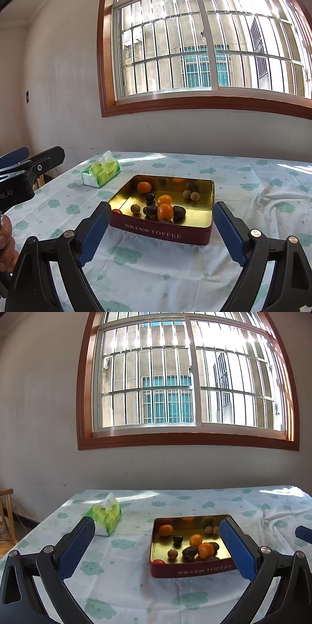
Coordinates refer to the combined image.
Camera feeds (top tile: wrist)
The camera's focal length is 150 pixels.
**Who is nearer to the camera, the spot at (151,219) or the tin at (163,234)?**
The tin at (163,234)

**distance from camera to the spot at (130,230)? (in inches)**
11.3 in

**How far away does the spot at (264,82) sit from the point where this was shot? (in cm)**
67.1 cm

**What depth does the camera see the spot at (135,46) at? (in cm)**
94.6 cm

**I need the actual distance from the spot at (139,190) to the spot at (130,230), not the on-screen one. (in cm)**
15.0 cm

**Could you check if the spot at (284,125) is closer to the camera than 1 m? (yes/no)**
Yes

